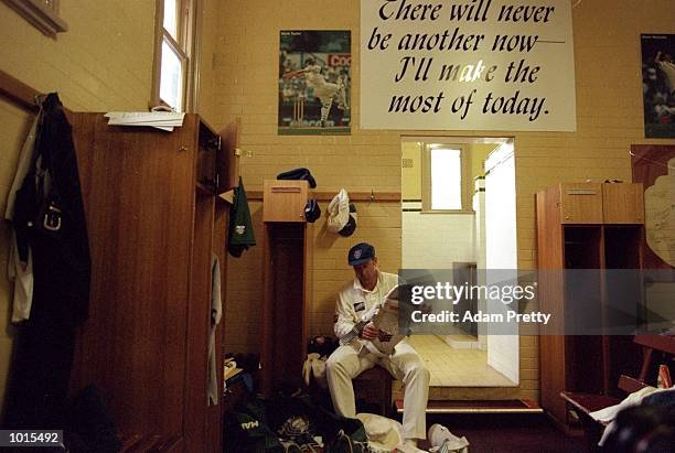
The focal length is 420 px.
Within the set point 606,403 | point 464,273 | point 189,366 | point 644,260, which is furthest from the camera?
point 464,273

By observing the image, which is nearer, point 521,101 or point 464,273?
point 521,101

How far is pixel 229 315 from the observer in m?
3.71

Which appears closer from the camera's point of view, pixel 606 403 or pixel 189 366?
pixel 189 366

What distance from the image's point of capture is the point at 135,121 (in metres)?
1.84

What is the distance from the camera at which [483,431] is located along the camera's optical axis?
10.1 ft

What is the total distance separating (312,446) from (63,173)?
205 centimetres

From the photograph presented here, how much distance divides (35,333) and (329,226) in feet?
7.50

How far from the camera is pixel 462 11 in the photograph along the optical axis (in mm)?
3848

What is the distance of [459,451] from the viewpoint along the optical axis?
2.56 meters

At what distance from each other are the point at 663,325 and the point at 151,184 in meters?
3.80

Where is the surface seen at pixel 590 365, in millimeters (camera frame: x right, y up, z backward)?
(2029, -1114, -3398)

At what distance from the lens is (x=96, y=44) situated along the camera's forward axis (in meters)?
2.17

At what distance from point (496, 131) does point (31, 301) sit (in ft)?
11.6

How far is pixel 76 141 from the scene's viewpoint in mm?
1857

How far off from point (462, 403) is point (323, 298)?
1.41 meters

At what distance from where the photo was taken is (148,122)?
1838mm

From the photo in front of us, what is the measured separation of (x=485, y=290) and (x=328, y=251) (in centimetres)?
188

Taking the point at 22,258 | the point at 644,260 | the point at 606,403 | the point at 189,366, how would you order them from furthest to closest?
the point at 644,260, the point at 606,403, the point at 189,366, the point at 22,258

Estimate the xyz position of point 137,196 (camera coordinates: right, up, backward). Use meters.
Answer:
(-0.87, 0.13, -1.85)

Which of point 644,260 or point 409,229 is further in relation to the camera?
point 409,229

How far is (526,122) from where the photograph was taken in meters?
3.75

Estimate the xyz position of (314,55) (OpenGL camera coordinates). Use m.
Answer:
(-0.20, 1.55, -3.84)
